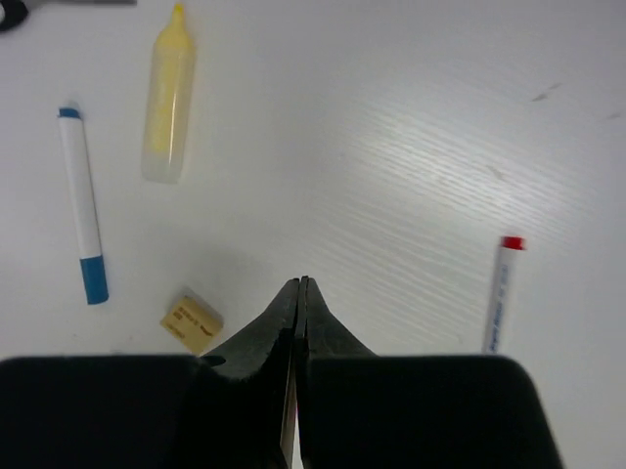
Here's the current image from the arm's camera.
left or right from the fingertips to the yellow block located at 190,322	Left
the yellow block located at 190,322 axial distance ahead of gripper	3.2 centimeters
